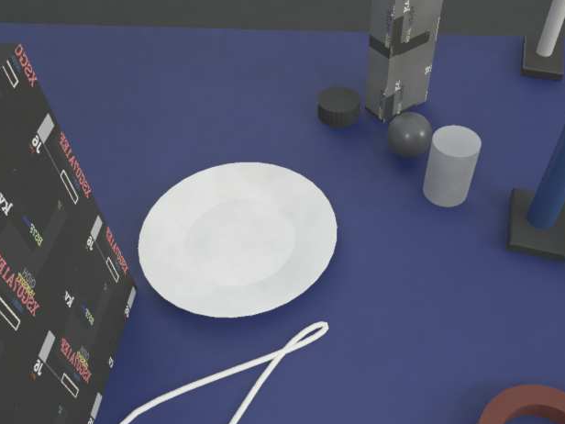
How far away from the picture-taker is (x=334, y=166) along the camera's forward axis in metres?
0.663

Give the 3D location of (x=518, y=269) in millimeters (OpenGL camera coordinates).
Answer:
(246, -60, -546)

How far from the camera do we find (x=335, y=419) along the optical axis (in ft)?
1.508

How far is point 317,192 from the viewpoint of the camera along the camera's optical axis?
609mm

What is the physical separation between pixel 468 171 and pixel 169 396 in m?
0.374

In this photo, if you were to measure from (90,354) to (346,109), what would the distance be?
42.1cm

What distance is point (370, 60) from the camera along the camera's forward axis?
2.199 ft

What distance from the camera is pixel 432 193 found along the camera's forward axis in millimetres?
604

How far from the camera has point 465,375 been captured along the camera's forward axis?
0.476m

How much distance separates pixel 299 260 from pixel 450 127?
8.73 inches

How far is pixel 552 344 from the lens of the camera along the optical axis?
19.25 inches

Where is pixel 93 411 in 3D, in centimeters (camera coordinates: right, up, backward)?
(-16.1, -17.0, -47.1)

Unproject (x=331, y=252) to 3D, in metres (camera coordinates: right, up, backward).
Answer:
(0.051, -0.042, -0.552)

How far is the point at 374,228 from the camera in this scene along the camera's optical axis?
0.594m

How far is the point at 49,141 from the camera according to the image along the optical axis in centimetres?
39.0
